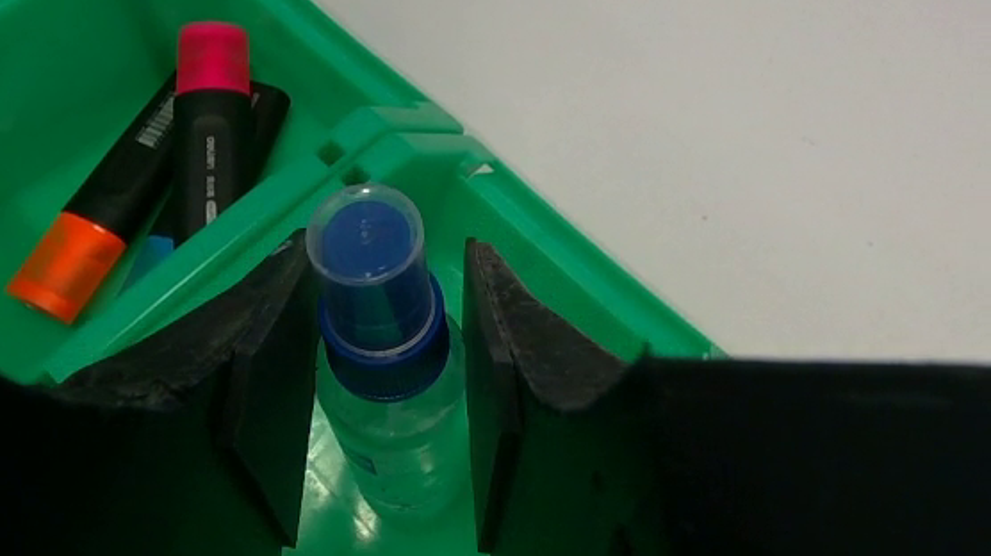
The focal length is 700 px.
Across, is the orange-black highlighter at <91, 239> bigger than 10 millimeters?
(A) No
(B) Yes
B
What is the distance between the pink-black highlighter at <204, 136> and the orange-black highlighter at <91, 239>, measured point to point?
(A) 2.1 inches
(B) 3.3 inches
A
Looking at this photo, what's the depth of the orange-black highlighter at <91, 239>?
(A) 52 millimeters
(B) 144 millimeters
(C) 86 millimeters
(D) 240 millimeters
D
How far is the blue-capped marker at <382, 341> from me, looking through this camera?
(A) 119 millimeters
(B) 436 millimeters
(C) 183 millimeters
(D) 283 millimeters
A
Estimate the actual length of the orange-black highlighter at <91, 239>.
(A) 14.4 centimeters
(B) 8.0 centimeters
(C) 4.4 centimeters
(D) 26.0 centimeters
B
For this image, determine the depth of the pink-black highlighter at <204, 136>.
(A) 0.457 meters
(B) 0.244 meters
B
